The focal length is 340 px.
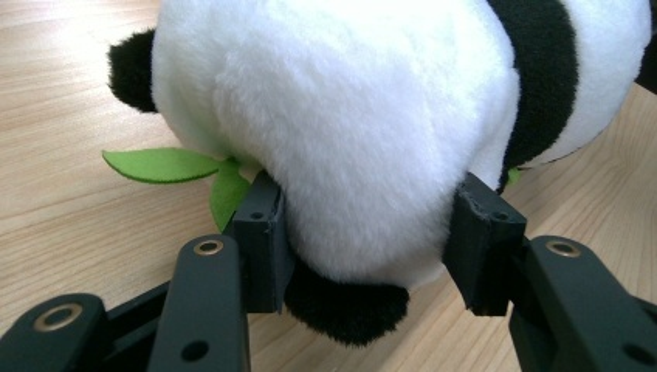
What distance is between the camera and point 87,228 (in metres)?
0.133

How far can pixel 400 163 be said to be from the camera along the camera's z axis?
0.088m

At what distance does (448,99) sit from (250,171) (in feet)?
0.198

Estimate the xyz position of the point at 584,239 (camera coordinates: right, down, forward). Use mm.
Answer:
(157, 32, 204)

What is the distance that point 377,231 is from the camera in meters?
0.090

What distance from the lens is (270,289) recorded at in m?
0.075

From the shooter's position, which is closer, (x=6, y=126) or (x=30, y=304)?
(x=30, y=304)

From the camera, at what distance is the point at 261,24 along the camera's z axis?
0.086m

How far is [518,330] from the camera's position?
0.225ft

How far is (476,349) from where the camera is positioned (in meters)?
0.143

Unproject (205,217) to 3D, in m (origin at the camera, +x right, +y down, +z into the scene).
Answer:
(-0.055, 0.014, 0.149)

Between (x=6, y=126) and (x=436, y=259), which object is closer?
(x=436, y=259)

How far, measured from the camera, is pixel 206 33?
0.296 ft

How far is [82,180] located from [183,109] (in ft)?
0.250

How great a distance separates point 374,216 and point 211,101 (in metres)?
0.056

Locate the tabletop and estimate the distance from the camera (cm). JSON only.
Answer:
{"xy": [68, 225], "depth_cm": 13.2}

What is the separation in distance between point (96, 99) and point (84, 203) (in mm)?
66

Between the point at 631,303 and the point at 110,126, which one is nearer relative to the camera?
the point at 631,303
